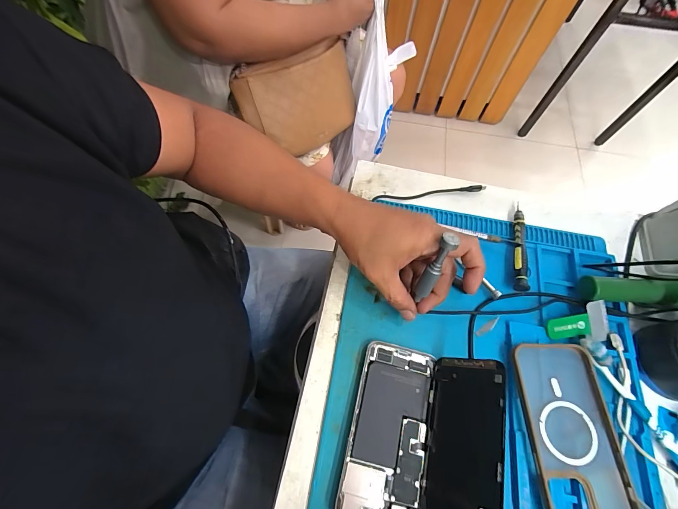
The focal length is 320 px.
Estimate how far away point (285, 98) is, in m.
0.658
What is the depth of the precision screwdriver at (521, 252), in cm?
40.1
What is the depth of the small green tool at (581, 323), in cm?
36.1
